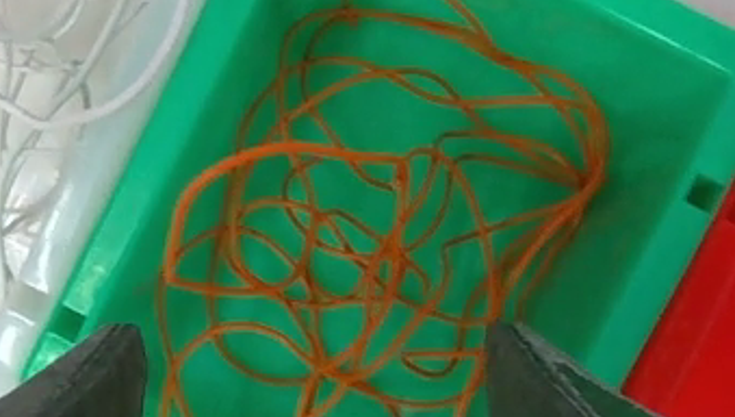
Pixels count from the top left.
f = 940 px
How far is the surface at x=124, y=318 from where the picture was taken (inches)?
approximately 9 inches
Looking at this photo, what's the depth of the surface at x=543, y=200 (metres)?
approximately 0.28 metres
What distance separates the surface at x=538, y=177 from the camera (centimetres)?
approximately 28 centimetres
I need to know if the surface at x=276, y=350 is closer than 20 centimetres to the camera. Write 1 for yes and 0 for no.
0
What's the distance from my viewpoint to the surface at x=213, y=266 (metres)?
approximately 0.28 metres
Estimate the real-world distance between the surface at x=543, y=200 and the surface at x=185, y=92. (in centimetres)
approximately 12 centimetres
